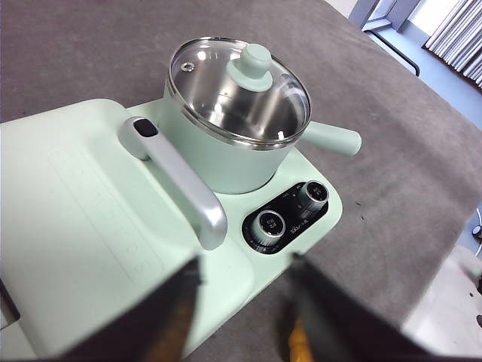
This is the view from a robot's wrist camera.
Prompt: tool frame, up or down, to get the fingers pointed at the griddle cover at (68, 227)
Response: Down

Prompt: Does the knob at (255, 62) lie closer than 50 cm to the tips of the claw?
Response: Yes

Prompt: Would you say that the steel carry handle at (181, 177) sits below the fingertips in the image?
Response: No

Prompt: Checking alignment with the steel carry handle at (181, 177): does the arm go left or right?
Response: Left

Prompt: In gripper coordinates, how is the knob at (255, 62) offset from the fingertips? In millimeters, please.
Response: Right: 8 mm, up: 63 mm, forward: 240 mm

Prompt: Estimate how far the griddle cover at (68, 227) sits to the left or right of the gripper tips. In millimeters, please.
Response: Left: 142 mm

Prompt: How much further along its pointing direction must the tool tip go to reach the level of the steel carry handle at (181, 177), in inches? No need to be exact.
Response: 7 in

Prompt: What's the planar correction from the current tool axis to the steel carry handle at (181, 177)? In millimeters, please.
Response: Left: 56 mm, down: 28 mm

